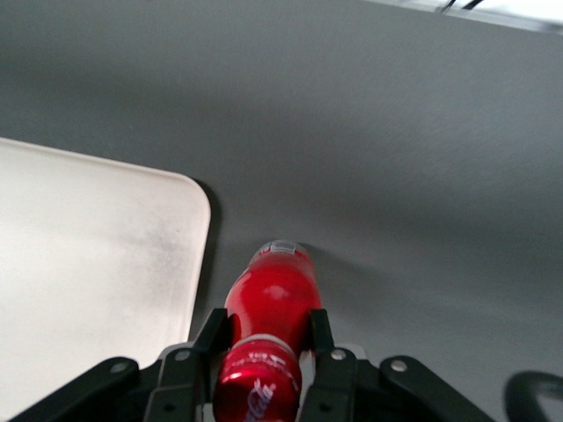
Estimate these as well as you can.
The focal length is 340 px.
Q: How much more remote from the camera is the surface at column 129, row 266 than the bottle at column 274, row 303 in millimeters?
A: 155 millimeters behind.
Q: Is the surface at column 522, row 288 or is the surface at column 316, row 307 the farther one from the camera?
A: The farther one is the surface at column 522, row 288.
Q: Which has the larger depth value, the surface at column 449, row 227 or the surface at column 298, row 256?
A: The surface at column 449, row 227 is the farther one.
